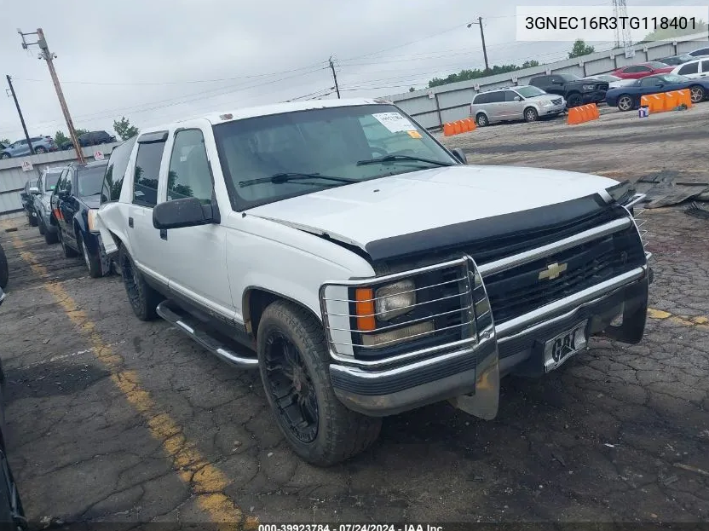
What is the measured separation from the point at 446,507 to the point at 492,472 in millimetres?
363

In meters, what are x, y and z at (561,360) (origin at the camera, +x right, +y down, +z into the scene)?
(1.05, 0.48, 3.14)

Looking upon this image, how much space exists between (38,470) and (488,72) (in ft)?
219

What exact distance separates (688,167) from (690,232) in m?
4.00

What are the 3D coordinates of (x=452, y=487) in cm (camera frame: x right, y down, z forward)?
(48, 110, 306)

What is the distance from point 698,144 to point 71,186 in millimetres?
11994

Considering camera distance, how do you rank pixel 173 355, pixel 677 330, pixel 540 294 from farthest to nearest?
pixel 173 355, pixel 677 330, pixel 540 294

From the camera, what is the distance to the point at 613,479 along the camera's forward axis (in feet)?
9.67

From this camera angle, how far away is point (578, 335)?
10.6 feet

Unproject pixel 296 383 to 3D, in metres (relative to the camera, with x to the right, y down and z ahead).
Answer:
(-0.32, 0.65, 3.40)

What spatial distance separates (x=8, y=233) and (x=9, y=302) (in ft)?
45.1

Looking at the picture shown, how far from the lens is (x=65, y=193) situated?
10.1 meters

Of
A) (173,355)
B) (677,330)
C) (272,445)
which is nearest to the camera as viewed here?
(272,445)

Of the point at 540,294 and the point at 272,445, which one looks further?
the point at 272,445

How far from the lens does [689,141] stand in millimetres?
13305

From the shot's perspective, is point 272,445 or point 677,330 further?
point 677,330

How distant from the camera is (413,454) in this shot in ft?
11.1

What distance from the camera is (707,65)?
23.5 m

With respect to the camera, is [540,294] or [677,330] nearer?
[540,294]

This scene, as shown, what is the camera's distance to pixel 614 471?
301cm

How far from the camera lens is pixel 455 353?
271cm

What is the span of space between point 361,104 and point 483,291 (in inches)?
93.6

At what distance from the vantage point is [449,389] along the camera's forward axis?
2.73 m
